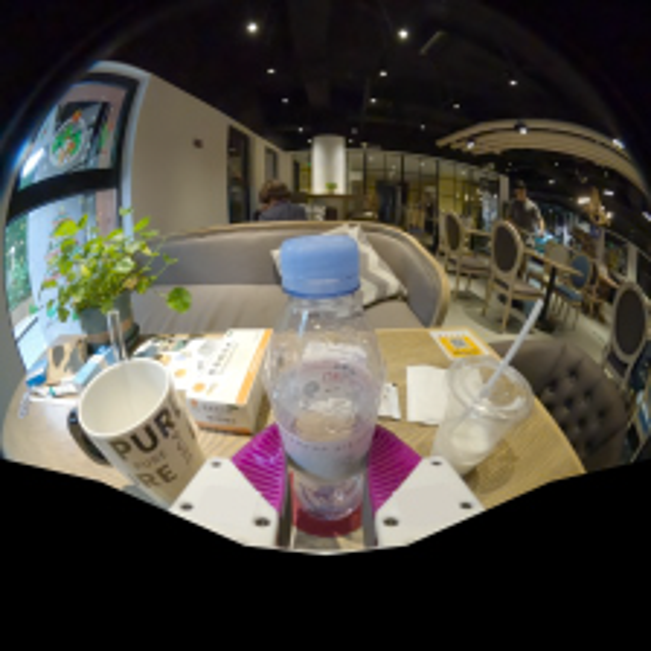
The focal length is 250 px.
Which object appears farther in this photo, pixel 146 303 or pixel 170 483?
pixel 146 303

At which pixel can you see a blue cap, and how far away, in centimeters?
(321, 265), 7.3 centimeters

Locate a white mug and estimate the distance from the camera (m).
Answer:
(138, 428), 0.109 m

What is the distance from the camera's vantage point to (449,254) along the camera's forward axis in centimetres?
267.3

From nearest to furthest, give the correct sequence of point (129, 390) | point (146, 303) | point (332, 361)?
point (332, 361) → point (129, 390) → point (146, 303)

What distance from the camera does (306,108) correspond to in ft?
10.782

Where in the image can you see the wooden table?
(539, 443)

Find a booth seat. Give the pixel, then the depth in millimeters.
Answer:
[233, 277], 1332 millimeters

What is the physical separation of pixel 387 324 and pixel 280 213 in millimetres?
1054

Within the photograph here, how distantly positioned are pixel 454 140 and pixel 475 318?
181.52 inches

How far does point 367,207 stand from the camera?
5.543m

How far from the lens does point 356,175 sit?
17.118 feet

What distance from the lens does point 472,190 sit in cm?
494.7

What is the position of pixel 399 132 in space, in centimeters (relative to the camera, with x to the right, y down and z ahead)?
(162.2, -429.3, 426.9)

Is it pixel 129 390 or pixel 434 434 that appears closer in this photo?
pixel 129 390

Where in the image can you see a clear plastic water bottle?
(326, 393)

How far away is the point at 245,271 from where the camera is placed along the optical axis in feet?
4.342

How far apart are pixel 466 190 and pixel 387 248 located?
226.39 inches

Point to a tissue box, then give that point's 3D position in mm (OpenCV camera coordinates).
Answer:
(222,373), at (-124, 58, 280)

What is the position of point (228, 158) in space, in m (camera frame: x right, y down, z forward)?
(-1.394, -2.335, 2.804)

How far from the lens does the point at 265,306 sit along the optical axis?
1.107m

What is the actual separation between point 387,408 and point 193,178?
2807mm

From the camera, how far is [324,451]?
9.1 cm
